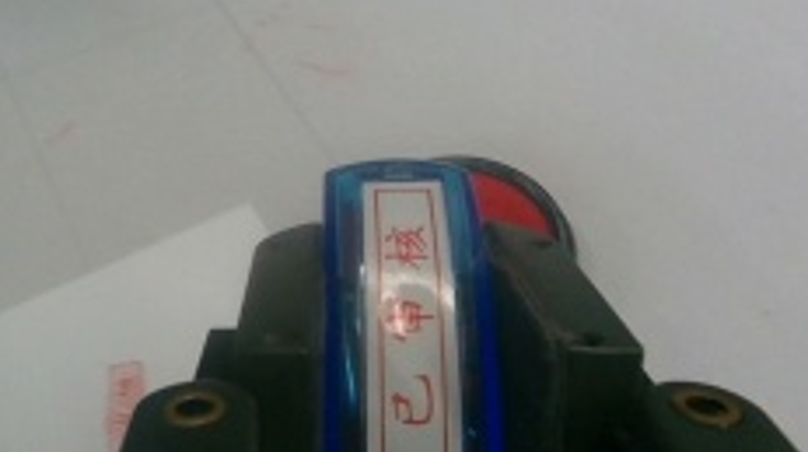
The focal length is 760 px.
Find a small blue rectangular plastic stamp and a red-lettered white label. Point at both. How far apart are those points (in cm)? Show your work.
Small blue rectangular plastic stamp: pixel (410, 334), depth ≈ 8.9 cm
Red-lettered white label: pixel (414, 436), depth ≈ 8.6 cm
Offset across the image ≈ 1.1 cm
Depth offset = 8.9 - 8.6 = 0.3 cm
Total distance = √(offset across the image² + depth offset²) = √(1.1² + 0.3²) = 1.1 cm
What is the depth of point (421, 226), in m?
0.095
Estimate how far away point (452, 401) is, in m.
0.087
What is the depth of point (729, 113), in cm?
28.2
